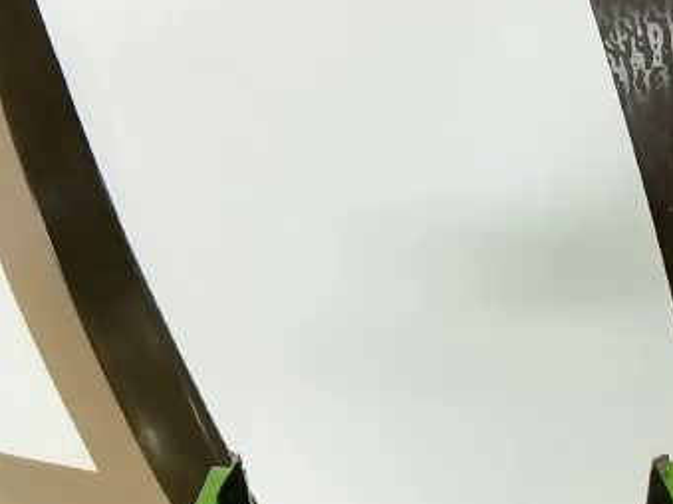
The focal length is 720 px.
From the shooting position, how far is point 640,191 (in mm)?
177

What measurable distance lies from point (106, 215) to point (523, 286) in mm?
184

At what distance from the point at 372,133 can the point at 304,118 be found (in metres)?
0.03

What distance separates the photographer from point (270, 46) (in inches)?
8.84

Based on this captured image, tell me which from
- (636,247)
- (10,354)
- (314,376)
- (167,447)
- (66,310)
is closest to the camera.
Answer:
(636,247)

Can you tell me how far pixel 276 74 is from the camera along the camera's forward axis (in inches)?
8.95

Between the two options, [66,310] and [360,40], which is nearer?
[360,40]

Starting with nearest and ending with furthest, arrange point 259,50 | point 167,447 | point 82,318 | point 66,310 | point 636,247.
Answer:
point 636,247 → point 259,50 → point 82,318 → point 167,447 → point 66,310

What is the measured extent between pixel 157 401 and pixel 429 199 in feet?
0.57

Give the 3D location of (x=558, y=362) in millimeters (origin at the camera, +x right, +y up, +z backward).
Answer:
(68, -34, -211)

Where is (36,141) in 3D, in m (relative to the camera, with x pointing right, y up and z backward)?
(-0.128, 0.046, -0.284)

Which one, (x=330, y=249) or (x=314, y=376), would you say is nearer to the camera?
(x=330, y=249)

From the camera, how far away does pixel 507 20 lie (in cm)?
18.0

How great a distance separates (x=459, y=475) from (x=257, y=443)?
0.10 m

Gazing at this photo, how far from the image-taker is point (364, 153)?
0.726 ft

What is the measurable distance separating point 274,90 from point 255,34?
2.0 centimetres

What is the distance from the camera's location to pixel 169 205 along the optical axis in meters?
0.28

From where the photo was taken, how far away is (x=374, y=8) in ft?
0.66

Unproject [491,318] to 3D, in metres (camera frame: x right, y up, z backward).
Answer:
(0.048, -0.021, -0.219)

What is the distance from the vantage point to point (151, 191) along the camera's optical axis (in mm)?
282

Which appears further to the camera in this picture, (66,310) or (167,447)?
(66,310)

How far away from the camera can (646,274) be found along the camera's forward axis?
18.5 cm

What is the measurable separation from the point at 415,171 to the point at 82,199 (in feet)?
0.52
